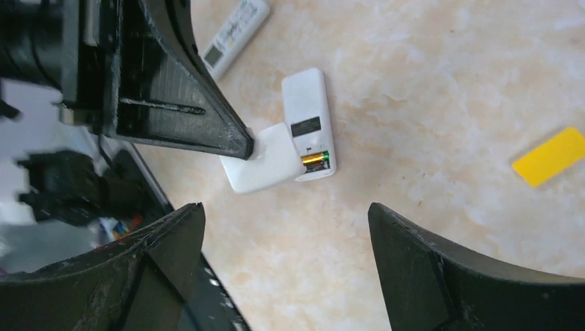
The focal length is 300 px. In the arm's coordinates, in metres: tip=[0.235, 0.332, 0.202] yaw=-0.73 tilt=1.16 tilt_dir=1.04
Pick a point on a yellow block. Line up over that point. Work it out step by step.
Yellow block: pixel (555, 155)
Spot straight below the gripper: (362, 226)
Gap right in the image ~ 0.166 m
Gap up in the image ~ 0.052 m
Image right, in the arm's axes = (cos(yaw), sin(yaw)) = (cos(-0.73), sin(-0.73)) = (0.745, -0.667)
Image up, in the arm's axes = (-sin(yaw), cos(yaw)) = (0.667, 0.745)
Move = gap right * image right + gap up * image up = 0.166 * (0.745, -0.667) + 0.052 * (0.667, 0.745) = (0.158, -0.072) m
New position = tip + move = (0.235, 0.332) + (0.158, -0.072) = (0.393, 0.260) m
Distance to move = sqrt(0.158**2 + (-0.072)**2) = 0.174 m
Lined up to begin with (within 0.02 m)? 0.174 >= 0.02, so no
